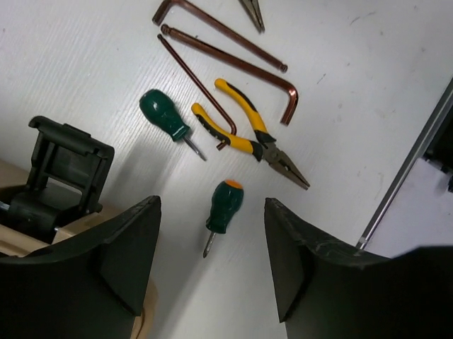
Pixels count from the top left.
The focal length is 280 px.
**Which vertical line of a 3x3 composition grid lies farther from the black box latch near (x=59, y=169): right or left?
[A] right
[B] left**
[A] right

**Drawing a vertical divider line midway between the black box latch near (x=59, y=169) and the green-handled screwdriver near (x=225, y=207), which side of it is the green-handled screwdriver near (x=225, y=207) on, right or left?
[A] right
[B] left**
[A] right

